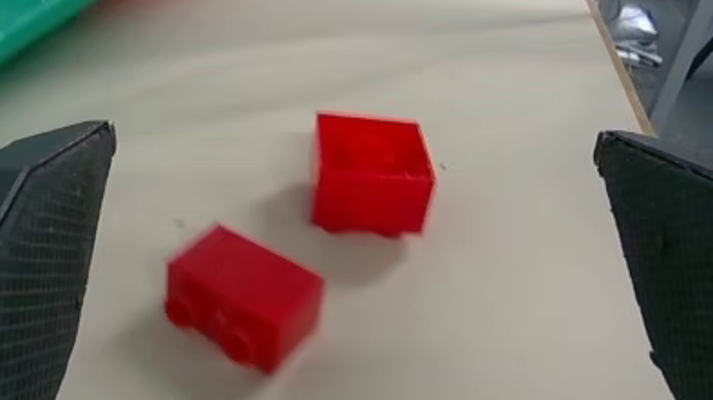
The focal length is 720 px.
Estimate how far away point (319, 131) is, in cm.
21.1
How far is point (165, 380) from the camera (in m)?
0.151
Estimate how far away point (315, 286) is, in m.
0.161
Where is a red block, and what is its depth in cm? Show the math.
Pixel: (241, 294)
Edges: (171, 262), (307, 334)
Size in the image = sqrt((307 - 171)^2 + (334 - 262)^2) = 154 px
Real size ≈ 3.5 cm
Depth = focal length * real size / size in the image = 720 * 3.5 / 154 = 16.4 cm
